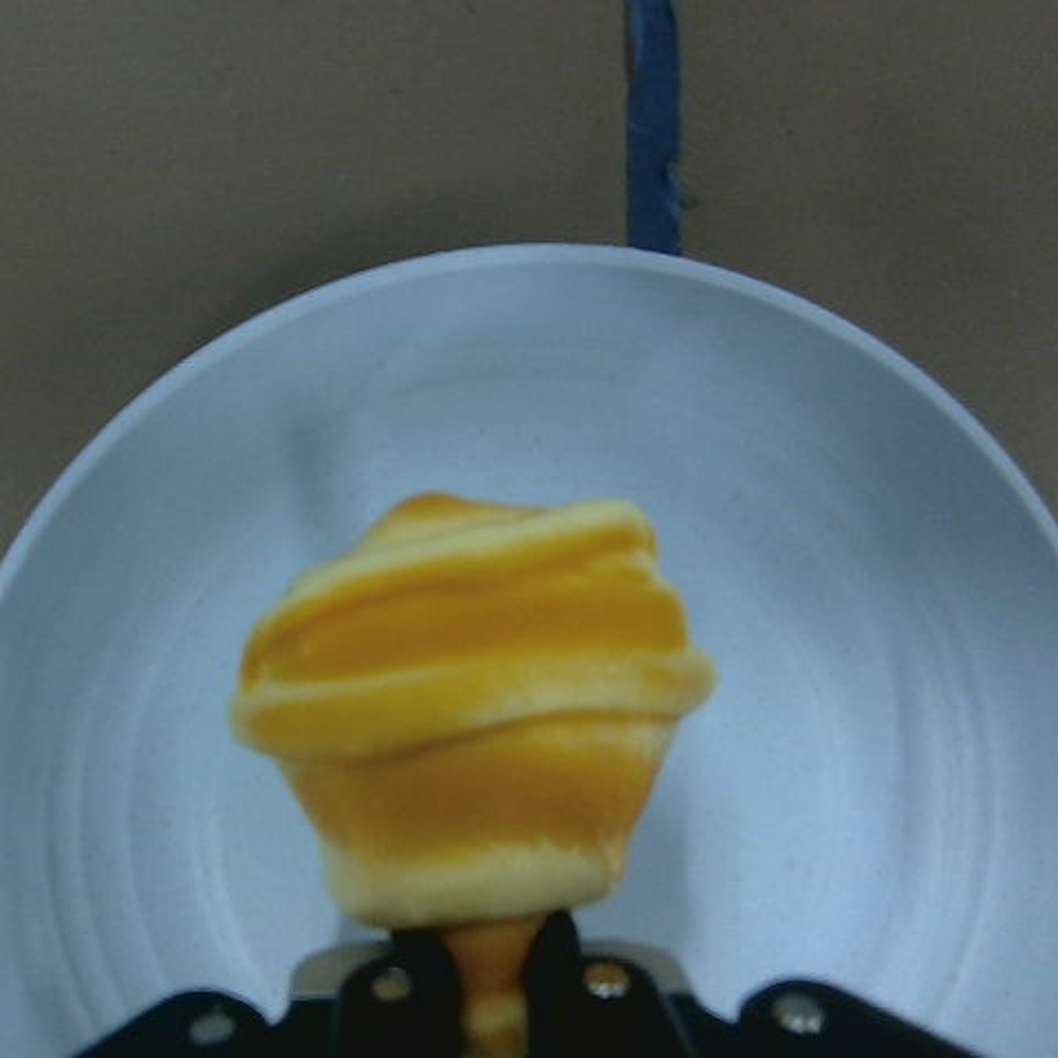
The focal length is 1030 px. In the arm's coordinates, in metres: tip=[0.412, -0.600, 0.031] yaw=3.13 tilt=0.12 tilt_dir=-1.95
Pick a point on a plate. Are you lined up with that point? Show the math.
Plate: pixel (860, 825)
Spot straight below the gripper: (467, 898)
Offset right in the image ~ 0.078 m
Offset up in the image ~ 0.000 m
Image right, in the arm's axes = (cos(yaw), sin(yaw)) = (cos(3.13), sin(3.13)) = (-1.000, 0.012)
Image up, in the arm's axes = (-sin(yaw), cos(yaw)) = (-0.012, -1.000)
Move = offset right * image right + offset up * image up = 0.078 * (-1.000, 0.012) + 0.000 * (-0.012, -1.000) = (-0.078, 0.001) m
Target = tip + move = (0.412, -0.600) + (-0.078, 0.001) = (0.334, -0.599) m
Distance to move = sqrt((-0.078)**2 + 0.001**2) = 0.078 m
Lined up (within 0.02 m)? 0.078 >= 0.02, so no
